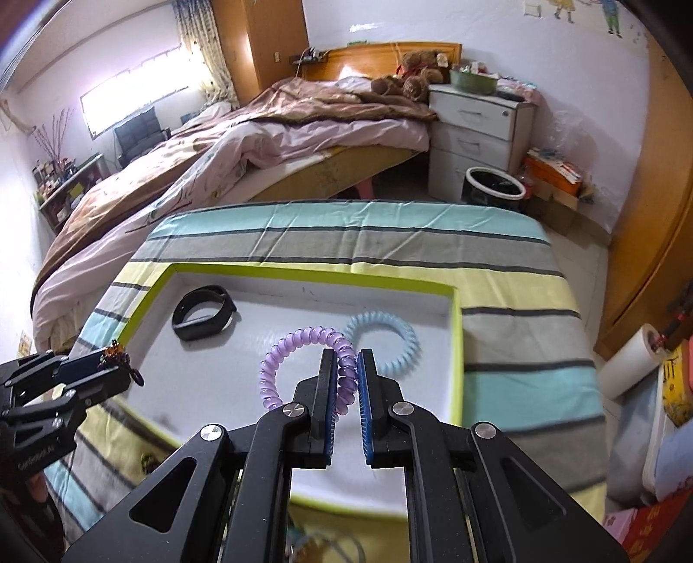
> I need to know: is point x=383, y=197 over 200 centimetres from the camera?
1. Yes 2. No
2
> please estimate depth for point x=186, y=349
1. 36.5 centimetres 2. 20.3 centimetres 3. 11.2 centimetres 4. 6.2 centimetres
2
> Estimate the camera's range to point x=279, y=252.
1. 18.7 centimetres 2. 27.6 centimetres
2
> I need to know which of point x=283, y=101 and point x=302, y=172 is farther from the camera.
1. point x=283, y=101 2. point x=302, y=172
1
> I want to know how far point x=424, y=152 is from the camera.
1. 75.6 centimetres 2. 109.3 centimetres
2
